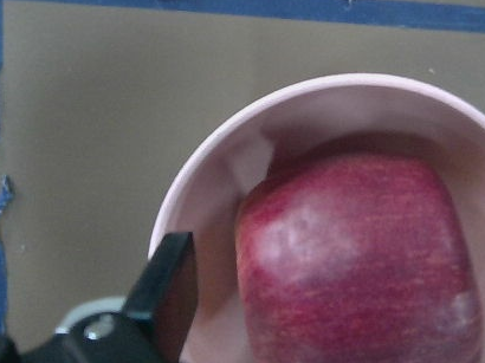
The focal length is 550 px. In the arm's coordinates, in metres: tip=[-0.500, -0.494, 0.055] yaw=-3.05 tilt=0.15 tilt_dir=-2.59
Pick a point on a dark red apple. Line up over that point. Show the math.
Dark red apple: at (357, 272)
Where the gripper would land: (359, 250)
Offset right in the image ≈ -0.001 m
Offset up in the image ≈ -0.003 m
Image right, in the arm's axes = (cos(yaw), sin(yaw)) = (cos(-3.05), sin(-3.05)) = (-0.996, -0.091)
Image up, in the arm's axes = (-sin(yaw), cos(yaw)) = (0.091, -0.996)
Move = offset right * image right + offset up * image up = -0.001 * (-0.996, -0.091) + (-0.003) * (0.091, -0.996) = (0.001, 0.003) m
Goal = tip + move = (-0.500, -0.494) + (0.001, 0.003) = (-0.499, -0.491) m
Length of the move = sqrt(0.001^2 + 0.003^2) = 0.003 m
Lined up before the move (within 0.02 m)? 0.003 < 0.02, so yes
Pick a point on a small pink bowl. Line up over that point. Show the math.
Small pink bowl: at (217, 153)
Where the gripper would land: (359, 250)
Offset right in the image ≈ -0.041 m
Offset up in the image ≈ 0.026 m
Image right, in the arm's axes = (cos(yaw), sin(yaw)) = (cos(-3.05), sin(-3.05)) = (-0.996, -0.091)
Image up, in the arm's axes = (-sin(yaw), cos(yaw)) = (0.091, -0.996)
Move = offset right * image right + offset up * image up = -0.041 * (-0.996, -0.091) + 0.026 * (0.091, -0.996) = (0.043, -0.022) m
Goal = tip + move = (-0.500, -0.494) + (0.043, -0.022) = (-0.457, -0.516) m
Length of the move = sqrt(0.043^2 + (-0.022)^2) = 0.048 m
Lined up before the move (within 0.02 m)? 0.048 >= 0.02, so no
